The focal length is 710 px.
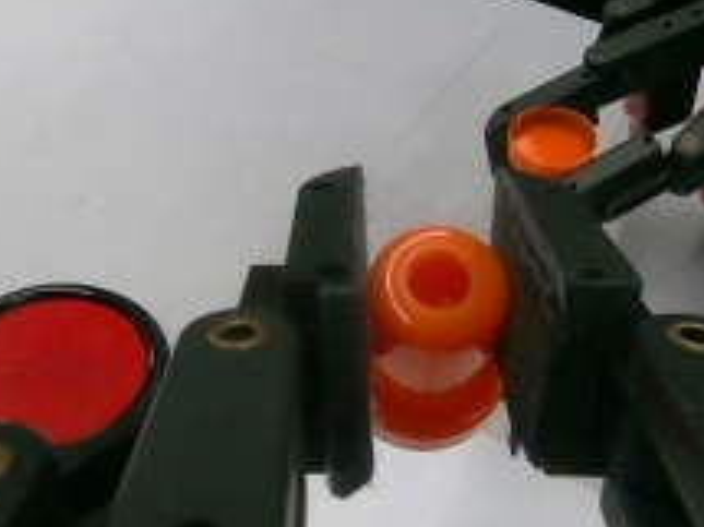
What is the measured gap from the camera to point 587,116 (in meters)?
0.234

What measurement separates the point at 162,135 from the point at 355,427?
26.3cm

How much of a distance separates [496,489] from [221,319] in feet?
0.544

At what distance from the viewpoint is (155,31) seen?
0.381 meters

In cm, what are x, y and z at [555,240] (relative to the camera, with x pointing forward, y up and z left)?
(8.8, 0.3, -2.5)

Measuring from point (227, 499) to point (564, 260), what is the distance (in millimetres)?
49

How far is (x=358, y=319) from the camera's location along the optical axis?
80mm

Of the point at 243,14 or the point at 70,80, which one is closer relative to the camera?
the point at 70,80

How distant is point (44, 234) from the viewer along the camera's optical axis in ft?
0.880

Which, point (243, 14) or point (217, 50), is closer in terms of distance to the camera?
point (217, 50)

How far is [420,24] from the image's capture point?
432 millimetres

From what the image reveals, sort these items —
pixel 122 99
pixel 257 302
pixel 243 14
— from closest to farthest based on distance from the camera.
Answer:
pixel 257 302, pixel 122 99, pixel 243 14

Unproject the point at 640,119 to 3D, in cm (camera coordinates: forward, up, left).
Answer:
(25.5, 5.2, -10.4)

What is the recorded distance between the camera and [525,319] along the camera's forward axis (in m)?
0.090

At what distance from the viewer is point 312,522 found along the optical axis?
20.3 cm

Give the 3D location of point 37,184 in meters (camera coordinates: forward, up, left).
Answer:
(0.287, 0.031, 0.124)

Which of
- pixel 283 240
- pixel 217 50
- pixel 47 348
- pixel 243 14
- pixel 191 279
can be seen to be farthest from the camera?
pixel 243 14

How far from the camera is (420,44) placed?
415mm

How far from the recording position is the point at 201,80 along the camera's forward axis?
35.5 centimetres

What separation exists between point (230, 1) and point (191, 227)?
190 mm

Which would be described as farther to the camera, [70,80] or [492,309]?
[70,80]

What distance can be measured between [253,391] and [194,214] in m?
0.229
